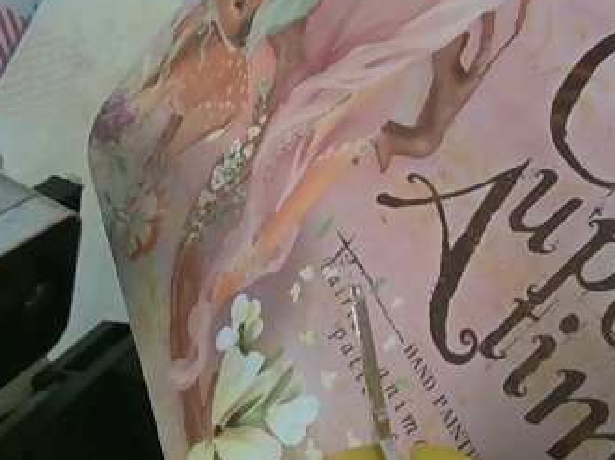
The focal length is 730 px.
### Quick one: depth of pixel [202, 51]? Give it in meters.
0.191 meters.

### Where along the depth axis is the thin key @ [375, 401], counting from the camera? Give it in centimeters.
11.2 centimeters.

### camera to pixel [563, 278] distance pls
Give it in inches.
3.7 inches.

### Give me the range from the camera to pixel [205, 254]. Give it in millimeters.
160 millimeters.

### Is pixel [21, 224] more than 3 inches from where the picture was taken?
Yes.

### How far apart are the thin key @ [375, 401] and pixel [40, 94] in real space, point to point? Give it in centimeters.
47.7 centimeters.

